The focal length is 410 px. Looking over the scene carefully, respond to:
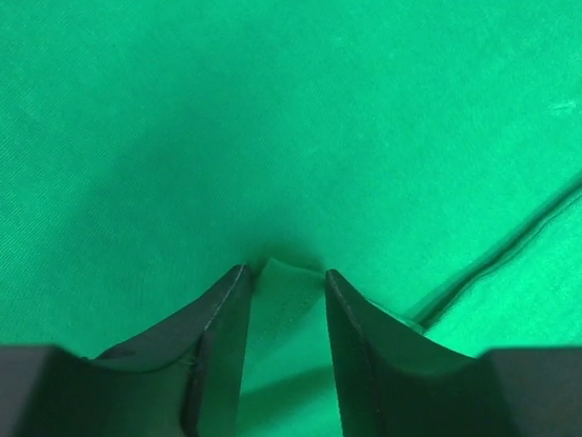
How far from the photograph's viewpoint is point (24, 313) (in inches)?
5.70

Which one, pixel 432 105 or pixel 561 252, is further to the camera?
pixel 561 252

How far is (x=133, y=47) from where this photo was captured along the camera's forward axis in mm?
117

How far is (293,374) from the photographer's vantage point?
6.84 inches

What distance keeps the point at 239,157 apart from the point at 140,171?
3.2 cm

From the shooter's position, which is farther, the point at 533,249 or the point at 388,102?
the point at 533,249

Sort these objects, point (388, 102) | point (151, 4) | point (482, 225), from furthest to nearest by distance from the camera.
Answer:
point (482, 225) > point (388, 102) > point (151, 4)

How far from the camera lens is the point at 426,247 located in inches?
6.26

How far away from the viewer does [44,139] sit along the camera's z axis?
12.2 centimetres

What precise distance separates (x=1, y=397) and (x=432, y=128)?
137 millimetres

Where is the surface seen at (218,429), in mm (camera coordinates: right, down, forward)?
(-17, 48, 93)

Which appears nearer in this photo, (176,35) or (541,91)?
(176,35)

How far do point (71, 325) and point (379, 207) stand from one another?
121 mm

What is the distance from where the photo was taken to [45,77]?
0.379ft

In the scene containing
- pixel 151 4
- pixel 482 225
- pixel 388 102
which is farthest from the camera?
pixel 482 225

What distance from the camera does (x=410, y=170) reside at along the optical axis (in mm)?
145

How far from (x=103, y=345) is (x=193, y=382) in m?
0.104

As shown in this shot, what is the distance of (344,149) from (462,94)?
43 mm

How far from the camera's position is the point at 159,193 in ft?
0.443

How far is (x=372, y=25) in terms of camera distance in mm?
124

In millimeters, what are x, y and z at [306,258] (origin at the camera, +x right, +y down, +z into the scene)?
(6, 15, 153)

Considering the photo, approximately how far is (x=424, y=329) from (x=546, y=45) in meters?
0.114

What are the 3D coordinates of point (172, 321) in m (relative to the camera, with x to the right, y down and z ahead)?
(-0.027, 0.023, 0.093)
